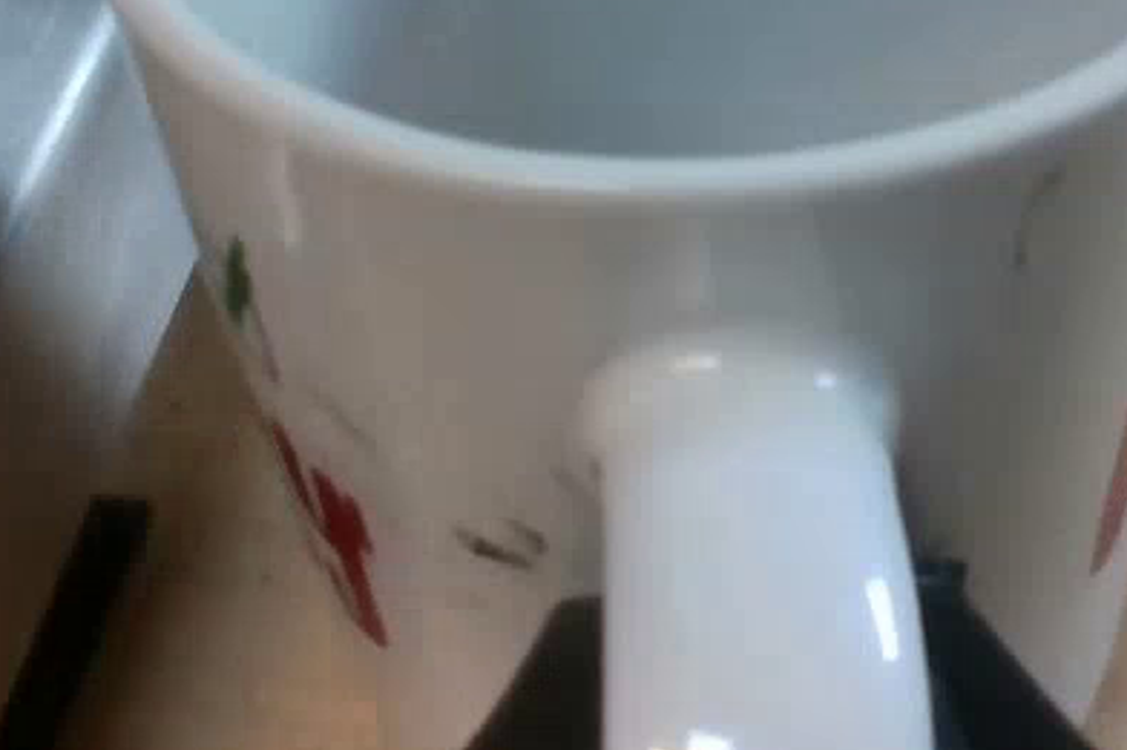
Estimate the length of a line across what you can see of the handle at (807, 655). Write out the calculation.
Physical span: about 1.6 cm
Edge pixels: (605, 666), (921, 649)
Apparent span = sqrt((921 - 605)^2 + (666 - 649)^2) = 316 px
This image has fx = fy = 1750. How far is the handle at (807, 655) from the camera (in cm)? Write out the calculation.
Distance = focal length * physical span / apparent span = 1750 * 1.6 / 316 = 8.9 cm
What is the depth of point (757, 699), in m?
0.085
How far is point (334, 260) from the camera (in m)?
0.106
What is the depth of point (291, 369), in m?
0.120
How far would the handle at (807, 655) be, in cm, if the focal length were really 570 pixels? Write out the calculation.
Distance = focal length * physical span / apparent span = 570 * 1.6 / 316 = 2.9 cm
